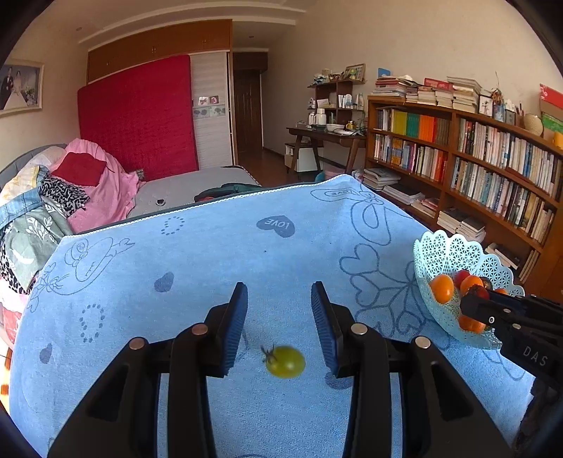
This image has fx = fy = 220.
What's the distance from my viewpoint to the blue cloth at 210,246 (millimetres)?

About 341 millimetres

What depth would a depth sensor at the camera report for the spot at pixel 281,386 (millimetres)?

About 163 millimetres

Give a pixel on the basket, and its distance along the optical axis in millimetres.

454,246, 264 millimetres

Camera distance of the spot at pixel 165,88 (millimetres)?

About 2096 millimetres

